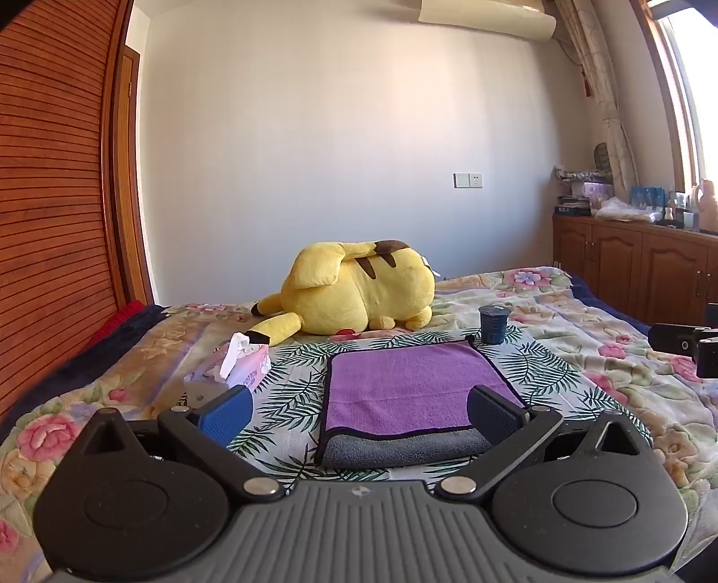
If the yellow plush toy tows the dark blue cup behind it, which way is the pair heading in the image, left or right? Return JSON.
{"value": "left"}
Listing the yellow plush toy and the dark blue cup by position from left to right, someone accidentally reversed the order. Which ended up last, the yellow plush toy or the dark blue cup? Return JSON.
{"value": "the yellow plush toy"}
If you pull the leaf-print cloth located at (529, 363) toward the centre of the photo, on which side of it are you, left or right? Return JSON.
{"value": "left"}
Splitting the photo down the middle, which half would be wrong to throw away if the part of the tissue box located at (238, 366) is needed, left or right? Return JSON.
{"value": "left"}
